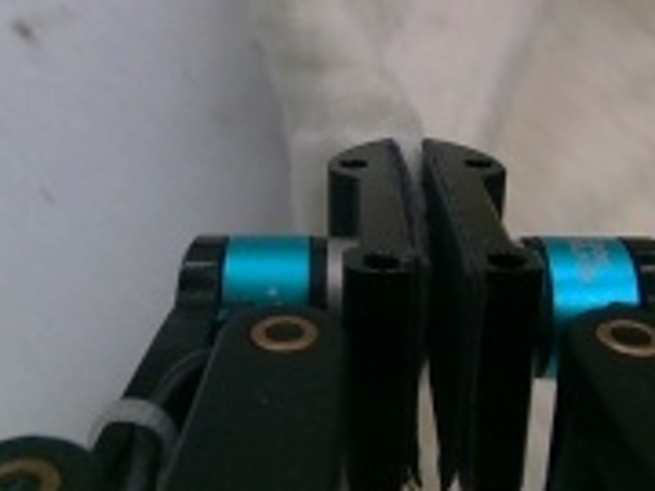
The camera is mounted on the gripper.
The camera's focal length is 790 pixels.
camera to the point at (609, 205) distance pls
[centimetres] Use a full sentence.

In this image, the depth of the point at (609, 205) is roughly 15.7 cm.

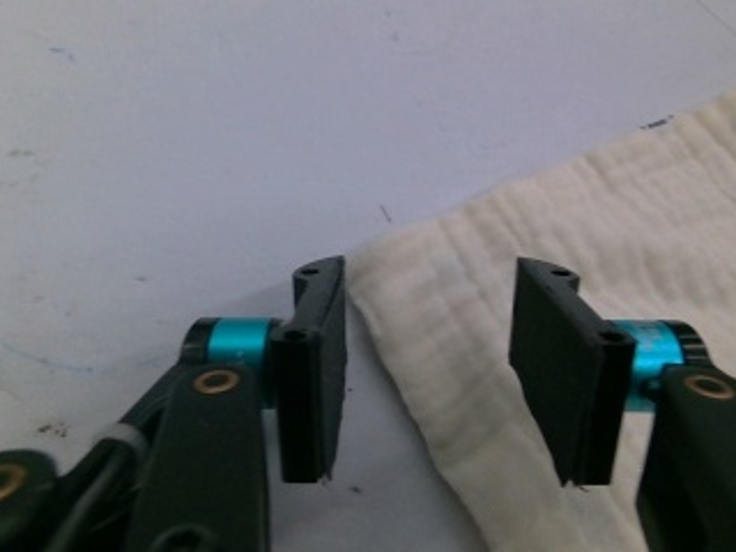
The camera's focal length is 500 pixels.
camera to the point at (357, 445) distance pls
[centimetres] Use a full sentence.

In this image, the depth of the point at (357, 445) is roughly 10.2 cm.

